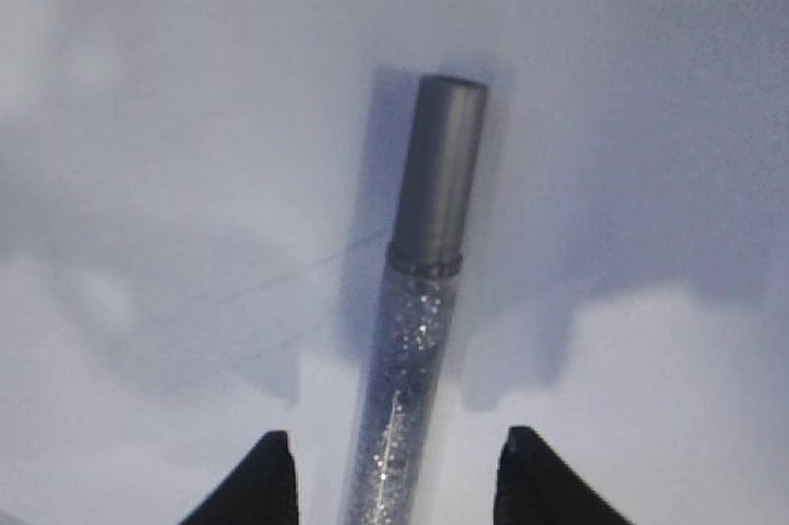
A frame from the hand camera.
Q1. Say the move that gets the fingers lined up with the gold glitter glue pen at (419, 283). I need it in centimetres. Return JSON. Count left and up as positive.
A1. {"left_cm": -0.5, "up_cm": 2.6}

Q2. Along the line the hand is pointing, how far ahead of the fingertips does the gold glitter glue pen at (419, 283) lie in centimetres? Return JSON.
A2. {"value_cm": 1.4}

